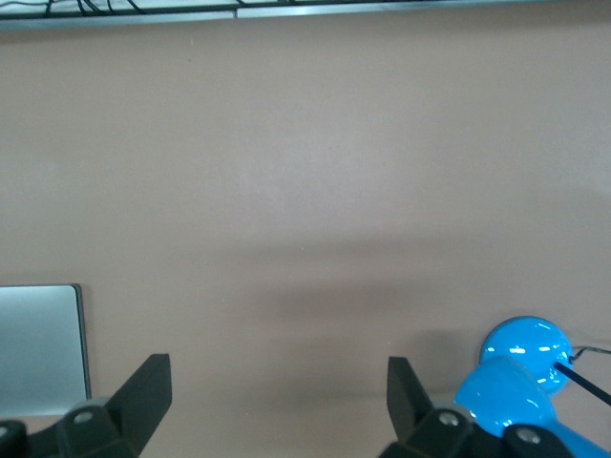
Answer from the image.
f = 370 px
(1) Can you tell how far the surface at (597,249) is from the camera in metres? Tell me briefly.
Solution: Maybe 0.567 m.
(2) Distance of the surface at (322,74) from the lens in metres? Tell me briefly.
Solution: I'd estimate 0.551 m.
(3) Where along the depth axis is the surface at (581,432), counting from the camera in metres? Tell me briefly.
Solution: It's roughly 0.592 m from the lens.
(4) how far between the surface at (597,249) and the surface at (289,150)
I need it in metres. Tell me briefly.
Solution: It comes to 0.500 m.
(5) How far does the surface at (438,322) lie from the point of view of this shot in metres? Tell me briefly.
Solution: 0.581 m.
